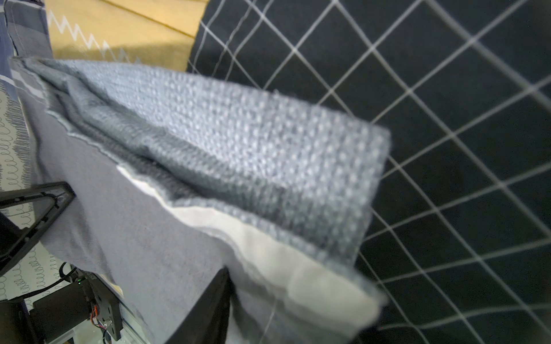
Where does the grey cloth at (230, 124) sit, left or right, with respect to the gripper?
left
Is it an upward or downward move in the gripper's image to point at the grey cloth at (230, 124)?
up
